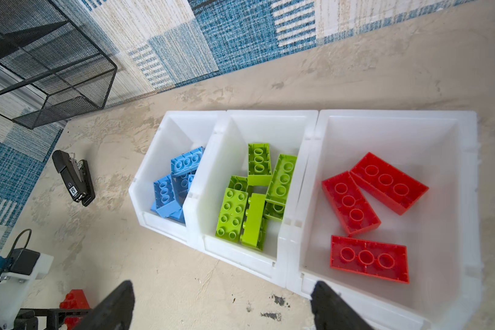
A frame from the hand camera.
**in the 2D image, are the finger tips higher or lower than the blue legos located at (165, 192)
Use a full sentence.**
In the 2D image, the finger tips appear lower than the blue legos located at (165, 192).

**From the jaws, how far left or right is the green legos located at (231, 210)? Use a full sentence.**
The sideways correction needed to align the end effector with the green legos located at (231, 210) is 14 millimetres right.

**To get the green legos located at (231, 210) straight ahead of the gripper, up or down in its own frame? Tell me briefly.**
Shift down.

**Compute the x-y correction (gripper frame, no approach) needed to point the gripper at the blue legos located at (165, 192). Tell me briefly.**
It's 87 millimetres left and 73 millimetres down.

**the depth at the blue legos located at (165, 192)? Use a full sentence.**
The distance between the lens and the blue legos located at (165, 192) is 320 millimetres.

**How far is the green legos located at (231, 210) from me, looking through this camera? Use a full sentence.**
Measured from the camera, the green legos located at (231, 210) is 273 millimetres away.

